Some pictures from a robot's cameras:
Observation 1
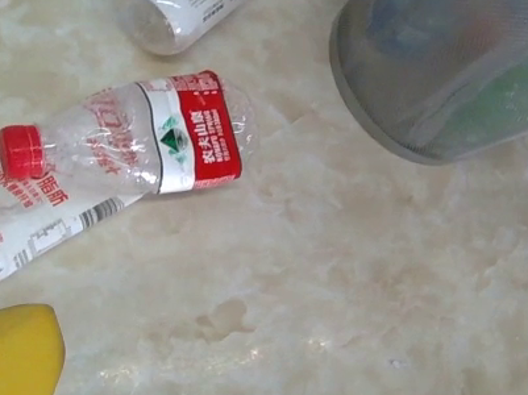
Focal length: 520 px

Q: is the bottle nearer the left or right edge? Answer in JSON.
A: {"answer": "left"}
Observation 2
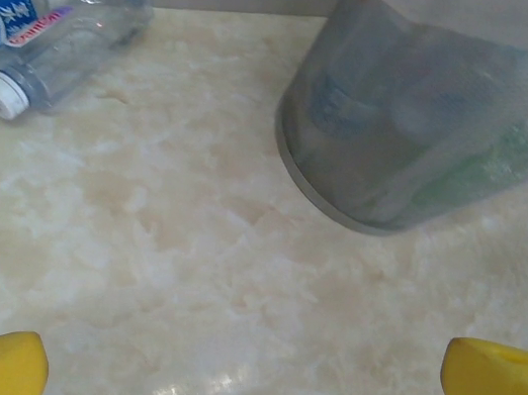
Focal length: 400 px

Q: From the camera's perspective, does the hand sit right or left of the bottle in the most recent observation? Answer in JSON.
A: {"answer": "right"}
